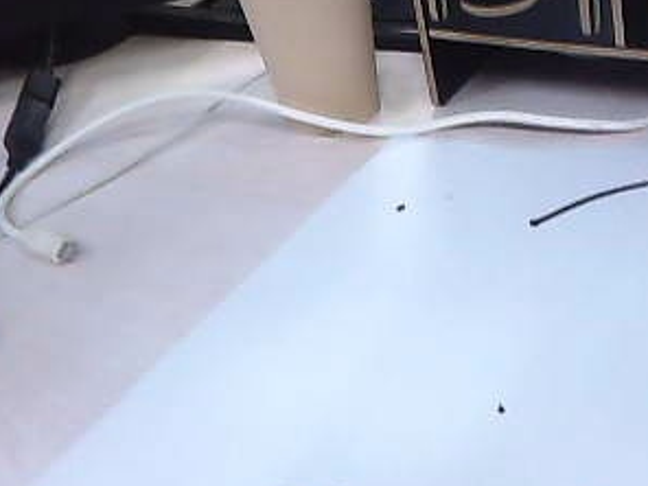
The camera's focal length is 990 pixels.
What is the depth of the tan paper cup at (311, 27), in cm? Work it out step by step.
Physical size: about 6.1 cm
Endpoints: (253, 32), (371, 22)
Size in pixels = sqrt((371 - 253)^2 + (32 - 22)^2) = 118 px
Depth = focal length * physical size / size in pixels = 990 * 6.1 / 118 = 51.2 cm
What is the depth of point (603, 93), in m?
0.521
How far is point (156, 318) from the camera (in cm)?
41.4
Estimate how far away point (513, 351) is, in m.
0.360
